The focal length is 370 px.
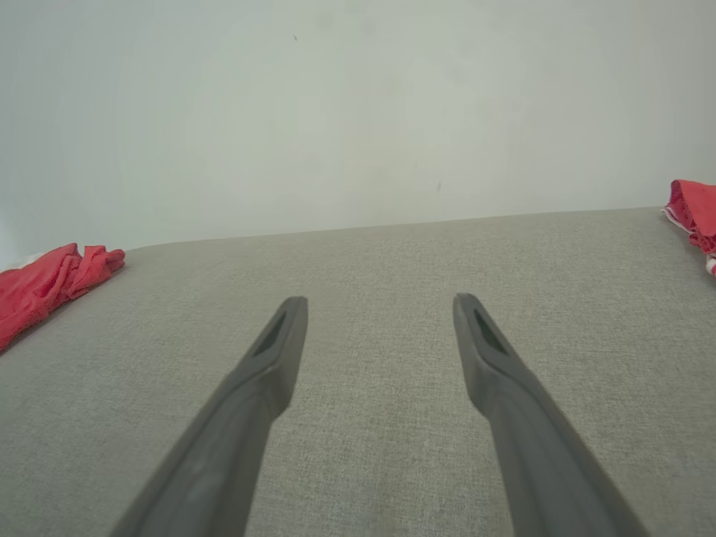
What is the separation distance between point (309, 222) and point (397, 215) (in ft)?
0.567

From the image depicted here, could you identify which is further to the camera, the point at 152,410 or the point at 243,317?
the point at 243,317

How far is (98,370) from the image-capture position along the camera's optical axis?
0.313 m

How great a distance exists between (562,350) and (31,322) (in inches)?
20.54

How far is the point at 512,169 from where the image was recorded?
0.546m

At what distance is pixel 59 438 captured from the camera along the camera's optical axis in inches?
10.20

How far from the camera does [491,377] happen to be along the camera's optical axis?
77 millimetres

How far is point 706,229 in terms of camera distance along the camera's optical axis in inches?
9.87

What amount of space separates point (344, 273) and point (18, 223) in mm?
1052

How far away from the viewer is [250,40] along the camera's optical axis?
596 mm

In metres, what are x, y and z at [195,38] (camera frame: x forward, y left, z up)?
(0.624, 0.258, 0.366)

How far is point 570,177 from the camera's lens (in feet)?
1.716

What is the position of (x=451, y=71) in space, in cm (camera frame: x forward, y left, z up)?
(51.9, -13.3, 27.8)

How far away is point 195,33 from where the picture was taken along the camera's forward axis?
62.0 cm

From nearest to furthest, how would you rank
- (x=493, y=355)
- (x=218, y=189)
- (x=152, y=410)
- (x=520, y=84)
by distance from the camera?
1. (x=493, y=355)
2. (x=152, y=410)
3. (x=520, y=84)
4. (x=218, y=189)

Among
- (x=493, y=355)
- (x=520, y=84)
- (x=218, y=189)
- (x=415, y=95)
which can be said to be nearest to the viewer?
(x=493, y=355)

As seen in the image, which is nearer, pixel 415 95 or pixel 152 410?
pixel 152 410

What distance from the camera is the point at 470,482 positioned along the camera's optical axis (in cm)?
16.0

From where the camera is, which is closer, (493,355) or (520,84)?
(493,355)

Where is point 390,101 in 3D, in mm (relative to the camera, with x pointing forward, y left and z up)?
(564, -50, 252)

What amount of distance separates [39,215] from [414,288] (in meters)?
1.043

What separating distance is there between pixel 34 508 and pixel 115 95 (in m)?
0.724

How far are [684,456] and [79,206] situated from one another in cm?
109.3
